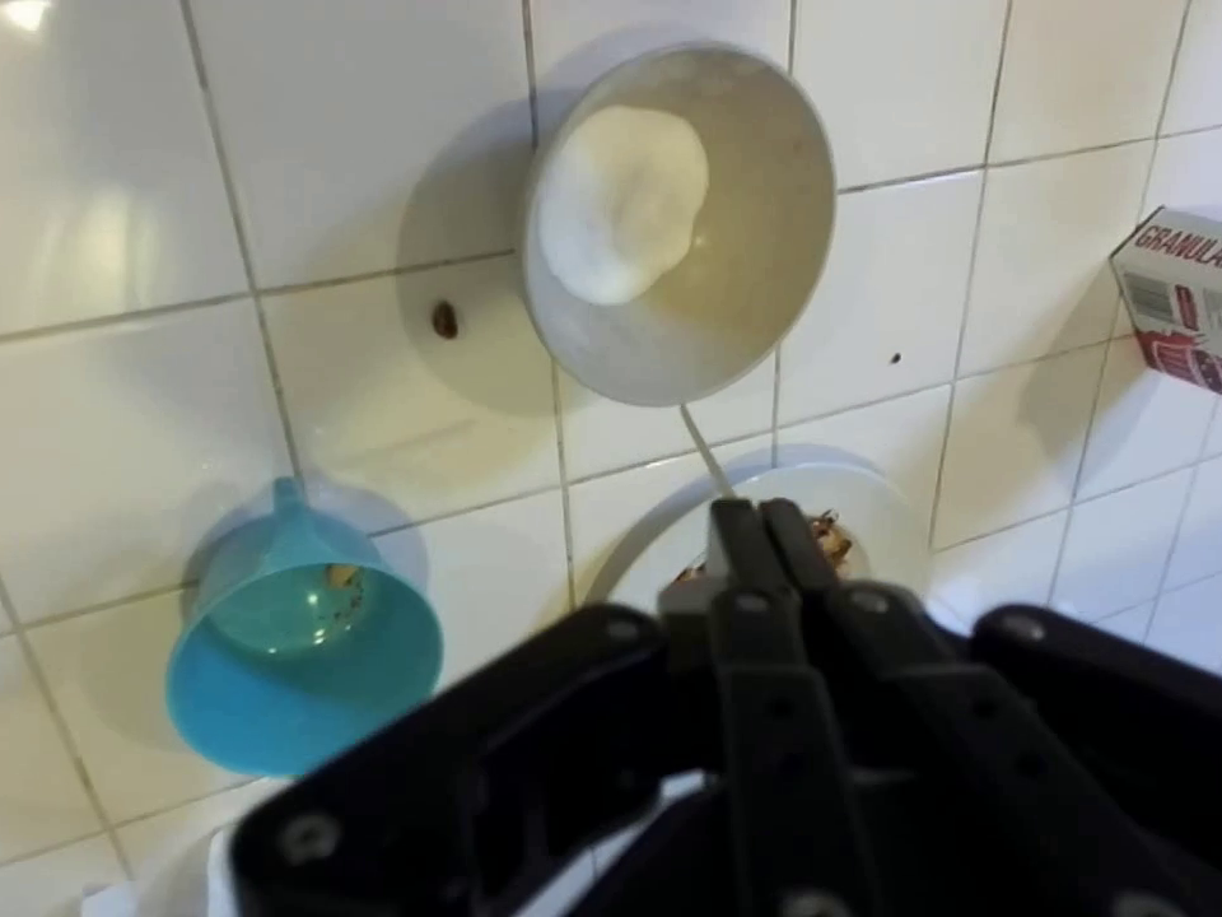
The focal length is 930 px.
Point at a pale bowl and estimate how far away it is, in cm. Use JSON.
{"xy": [755, 266], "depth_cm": 37.0}
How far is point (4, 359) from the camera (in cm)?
31.1
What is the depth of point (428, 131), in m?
0.33
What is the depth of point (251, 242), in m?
0.33
